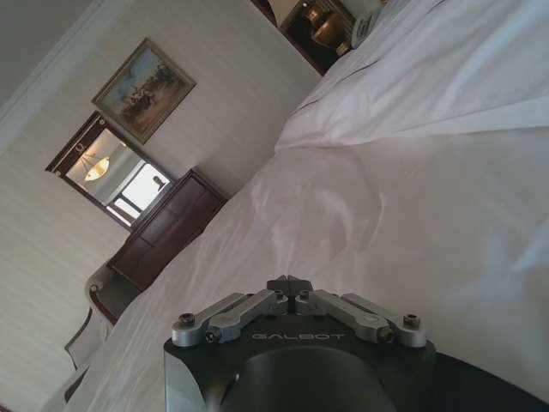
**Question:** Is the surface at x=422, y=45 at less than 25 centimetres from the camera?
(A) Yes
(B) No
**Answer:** B

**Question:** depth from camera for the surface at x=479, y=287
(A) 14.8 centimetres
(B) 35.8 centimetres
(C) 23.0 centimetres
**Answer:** C

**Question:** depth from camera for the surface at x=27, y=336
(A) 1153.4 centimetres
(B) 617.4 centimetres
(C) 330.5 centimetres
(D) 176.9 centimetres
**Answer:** C

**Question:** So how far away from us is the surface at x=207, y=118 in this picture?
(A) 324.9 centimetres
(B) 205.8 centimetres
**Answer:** A

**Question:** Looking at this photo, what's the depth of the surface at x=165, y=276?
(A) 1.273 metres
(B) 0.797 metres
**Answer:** A

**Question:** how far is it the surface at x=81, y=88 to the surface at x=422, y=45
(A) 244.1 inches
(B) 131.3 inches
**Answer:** B

